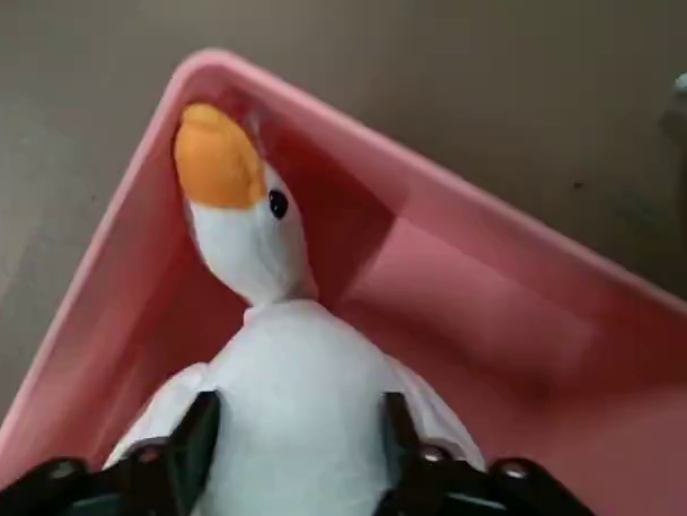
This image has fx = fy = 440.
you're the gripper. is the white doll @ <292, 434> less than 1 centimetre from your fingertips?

No

